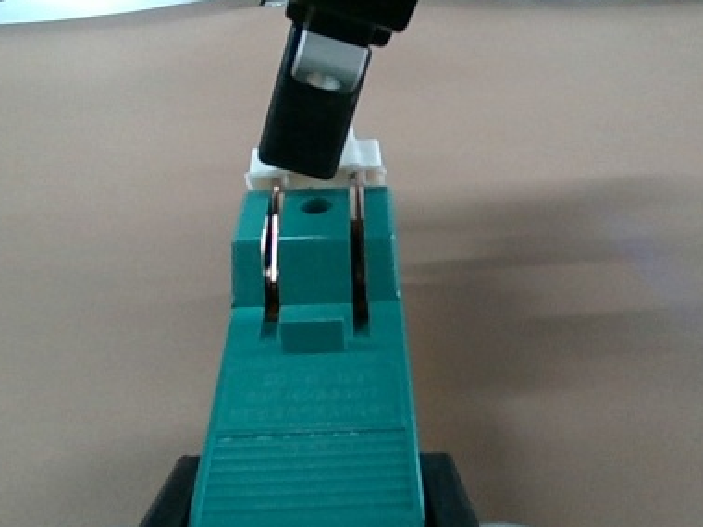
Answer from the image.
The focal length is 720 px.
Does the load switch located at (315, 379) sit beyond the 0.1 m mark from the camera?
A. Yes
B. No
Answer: A.
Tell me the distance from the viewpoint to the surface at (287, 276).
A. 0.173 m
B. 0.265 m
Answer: A.
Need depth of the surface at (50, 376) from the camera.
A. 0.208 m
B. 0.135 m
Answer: A.
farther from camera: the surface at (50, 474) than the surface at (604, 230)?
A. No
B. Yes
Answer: A.
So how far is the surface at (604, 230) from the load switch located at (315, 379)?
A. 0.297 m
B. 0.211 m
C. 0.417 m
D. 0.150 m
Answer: D.
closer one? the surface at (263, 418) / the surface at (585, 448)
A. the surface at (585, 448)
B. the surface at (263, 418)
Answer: B.
